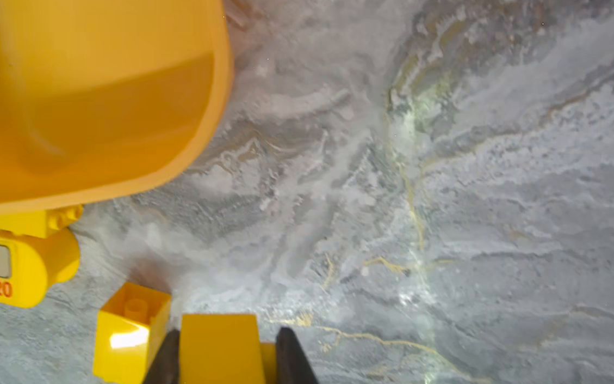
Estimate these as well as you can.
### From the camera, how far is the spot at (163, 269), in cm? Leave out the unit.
22.0

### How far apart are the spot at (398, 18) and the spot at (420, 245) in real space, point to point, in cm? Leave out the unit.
10.9

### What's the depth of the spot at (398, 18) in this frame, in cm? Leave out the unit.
18.4

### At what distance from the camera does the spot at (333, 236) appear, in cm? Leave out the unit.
21.3

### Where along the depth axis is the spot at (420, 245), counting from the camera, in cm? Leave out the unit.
21.3

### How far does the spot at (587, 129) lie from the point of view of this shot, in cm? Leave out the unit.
19.8

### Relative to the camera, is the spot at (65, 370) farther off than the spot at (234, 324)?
Yes.

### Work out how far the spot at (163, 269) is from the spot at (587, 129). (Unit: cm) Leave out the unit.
22.7

